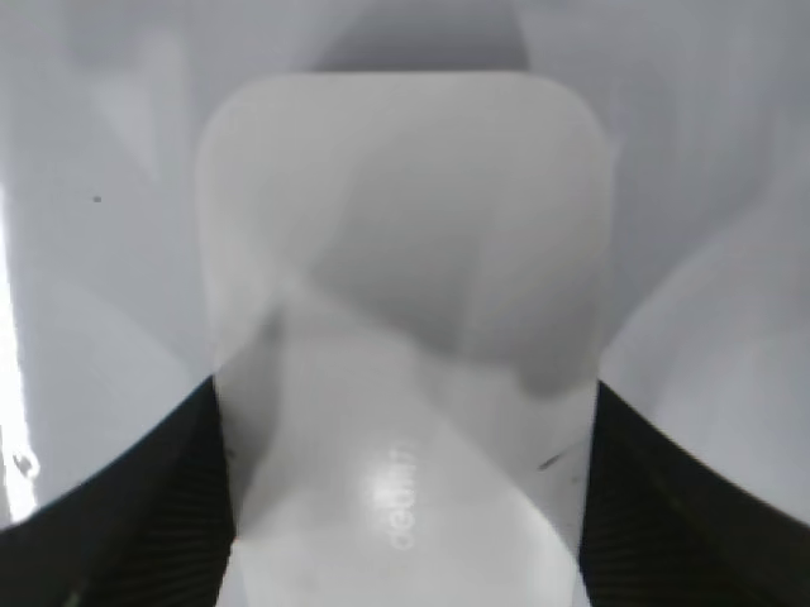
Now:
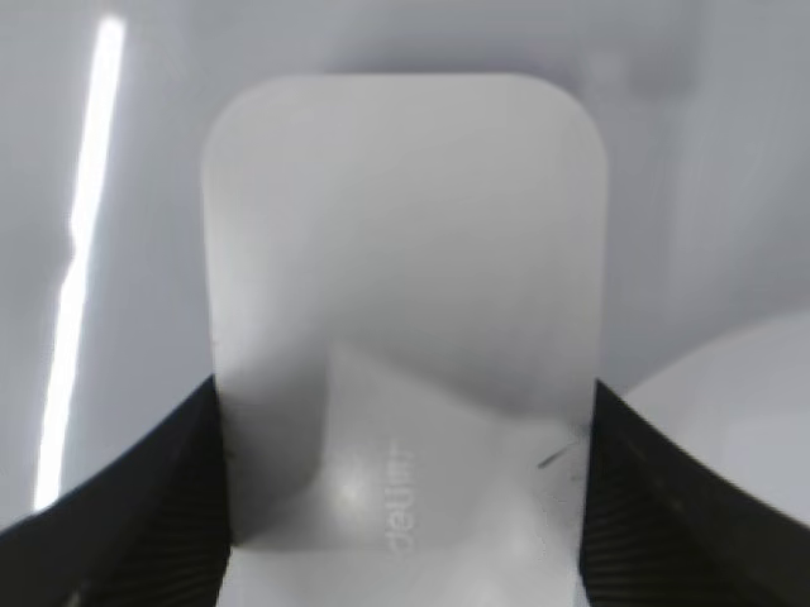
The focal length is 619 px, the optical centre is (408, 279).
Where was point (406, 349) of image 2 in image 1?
out of view
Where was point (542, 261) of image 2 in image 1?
out of view
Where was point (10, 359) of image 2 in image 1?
out of view
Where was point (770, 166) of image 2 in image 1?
[115, 306]
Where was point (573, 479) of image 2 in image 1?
moved
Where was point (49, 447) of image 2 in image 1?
out of view
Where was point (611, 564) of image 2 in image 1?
on the gripper
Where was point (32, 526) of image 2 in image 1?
on the gripper
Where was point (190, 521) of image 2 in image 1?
on the gripper
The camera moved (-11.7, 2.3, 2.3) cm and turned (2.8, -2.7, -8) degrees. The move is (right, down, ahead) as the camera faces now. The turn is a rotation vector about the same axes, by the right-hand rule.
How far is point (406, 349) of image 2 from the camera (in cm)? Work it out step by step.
In image 1: out of view, so can't triangulate
Depth: about 9.8 cm
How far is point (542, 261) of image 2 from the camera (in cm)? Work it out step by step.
In image 1: out of view, so can't triangulate
Depth: about 9.5 cm
